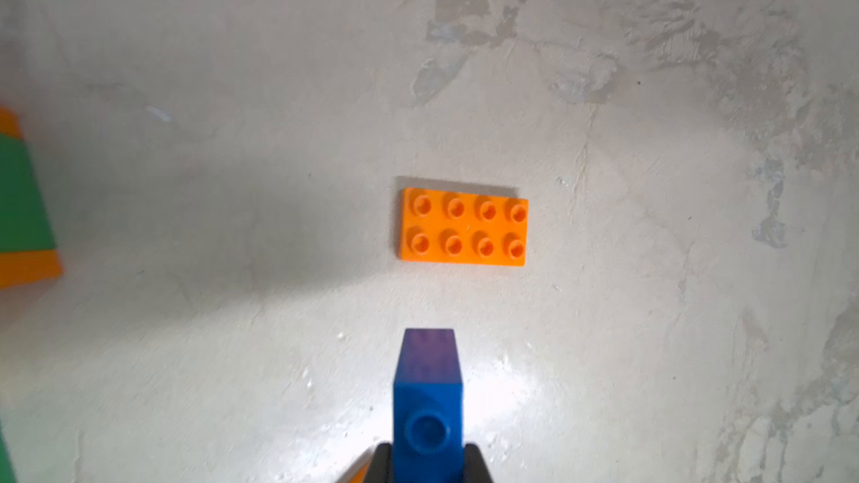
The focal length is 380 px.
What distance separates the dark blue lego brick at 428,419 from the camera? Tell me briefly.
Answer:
Maybe 8.8 cm.
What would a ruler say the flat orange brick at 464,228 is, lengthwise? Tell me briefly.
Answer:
I'd say 6.3 cm.
